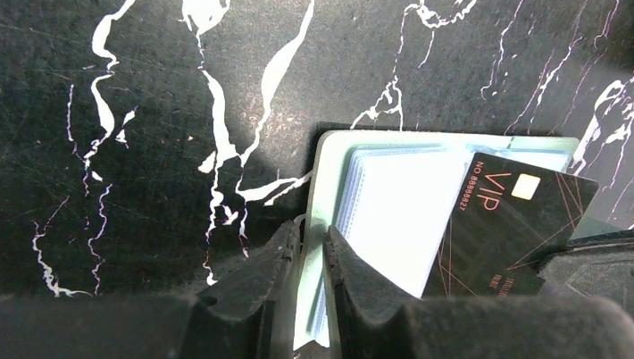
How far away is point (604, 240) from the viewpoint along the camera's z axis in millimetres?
171

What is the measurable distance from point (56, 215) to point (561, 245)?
7.72 inches

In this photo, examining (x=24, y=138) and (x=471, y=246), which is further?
(x=471, y=246)

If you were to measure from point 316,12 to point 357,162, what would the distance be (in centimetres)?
5.2

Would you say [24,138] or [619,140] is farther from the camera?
[619,140]

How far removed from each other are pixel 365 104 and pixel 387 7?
0.033 metres

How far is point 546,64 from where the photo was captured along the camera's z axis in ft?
0.574

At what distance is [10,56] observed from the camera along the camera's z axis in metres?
0.090

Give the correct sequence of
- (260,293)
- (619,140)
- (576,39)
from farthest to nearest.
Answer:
(619,140)
(576,39)
(260,293)

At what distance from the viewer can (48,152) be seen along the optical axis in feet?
0.335

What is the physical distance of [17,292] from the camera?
11.5 cm

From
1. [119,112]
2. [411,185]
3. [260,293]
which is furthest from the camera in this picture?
[411,185]

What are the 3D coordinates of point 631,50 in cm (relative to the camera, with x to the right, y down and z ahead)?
(16.4, -6.7, 20.0)

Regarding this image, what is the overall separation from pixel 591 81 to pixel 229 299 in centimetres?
21.2

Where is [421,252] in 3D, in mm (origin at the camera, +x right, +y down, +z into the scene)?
(48, 34, 178)

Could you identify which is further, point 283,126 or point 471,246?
point 471,246

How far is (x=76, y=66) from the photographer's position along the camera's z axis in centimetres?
9.6

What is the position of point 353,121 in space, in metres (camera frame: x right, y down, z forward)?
(0.013, -0.021, 0.142)

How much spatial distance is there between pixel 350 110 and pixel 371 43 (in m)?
0.024

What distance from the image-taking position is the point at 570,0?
0.536ft

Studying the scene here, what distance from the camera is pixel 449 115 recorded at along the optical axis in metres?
0.162

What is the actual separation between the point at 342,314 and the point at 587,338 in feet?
0.143

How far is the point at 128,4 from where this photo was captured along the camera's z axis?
0.313 feet
